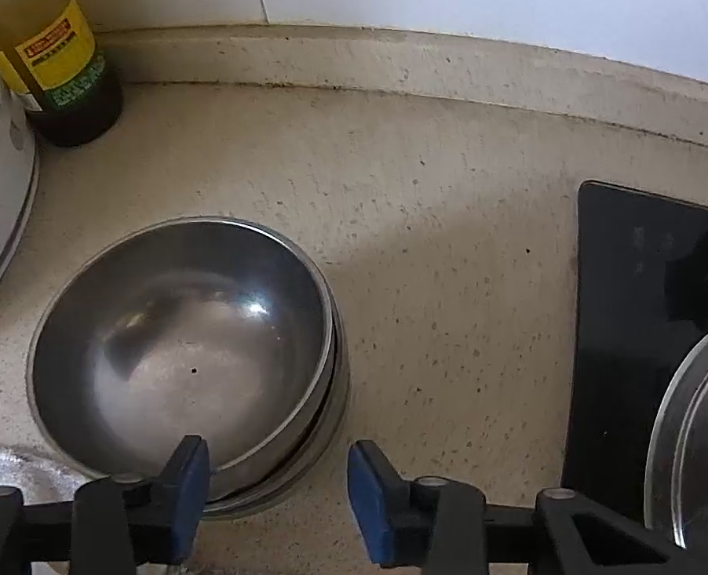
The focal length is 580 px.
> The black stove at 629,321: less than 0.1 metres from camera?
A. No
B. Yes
A.
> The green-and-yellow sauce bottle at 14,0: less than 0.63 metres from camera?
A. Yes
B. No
A.
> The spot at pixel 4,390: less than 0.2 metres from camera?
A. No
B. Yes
A.
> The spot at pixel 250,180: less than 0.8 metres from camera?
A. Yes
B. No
A.
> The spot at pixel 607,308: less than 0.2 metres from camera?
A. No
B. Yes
A.
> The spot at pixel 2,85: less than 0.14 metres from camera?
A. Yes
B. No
B.
